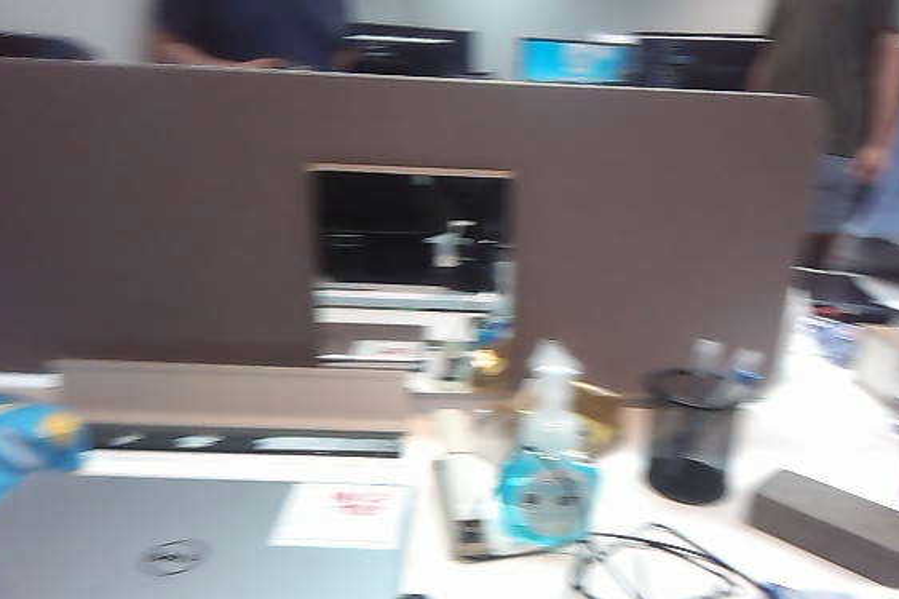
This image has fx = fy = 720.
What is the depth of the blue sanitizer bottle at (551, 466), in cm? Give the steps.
Actual size ≈ 15.3 cm
Opposite edges: (537, 544), (571, 357)
Size in pixels = √((571 - 537)² + (544 - 357)²) = 190 px
Depth = focal length · actual size / size in pixels = 720 · 15.3 / 190 = 58.0 cm
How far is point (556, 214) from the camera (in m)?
0.73
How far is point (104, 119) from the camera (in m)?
0.69
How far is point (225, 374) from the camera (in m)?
0.76
